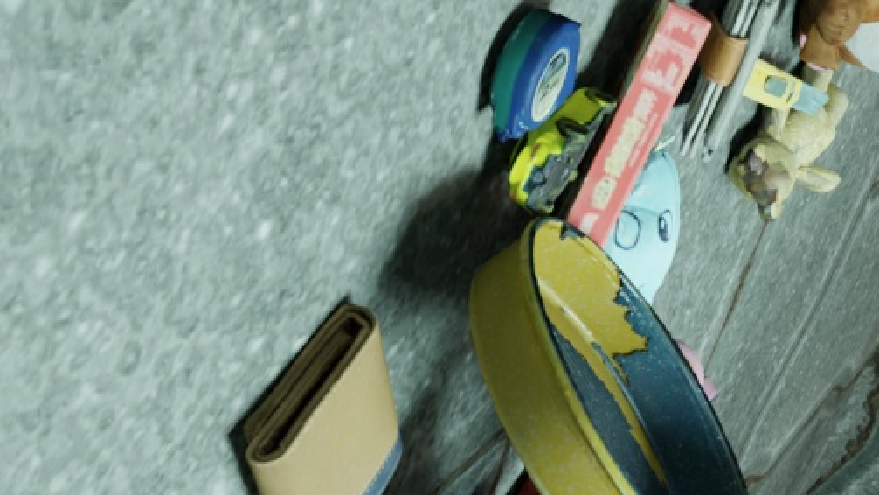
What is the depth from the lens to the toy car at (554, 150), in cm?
79.0
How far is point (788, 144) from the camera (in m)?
1.191
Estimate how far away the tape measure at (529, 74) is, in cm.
72.2
